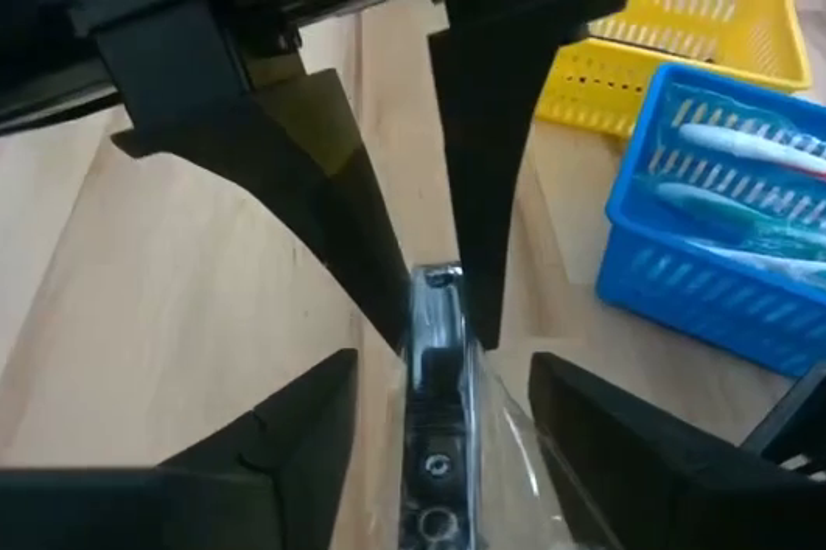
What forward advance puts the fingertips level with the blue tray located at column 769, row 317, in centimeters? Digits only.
6.8
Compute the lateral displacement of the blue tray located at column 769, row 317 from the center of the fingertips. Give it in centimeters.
right by 11.9
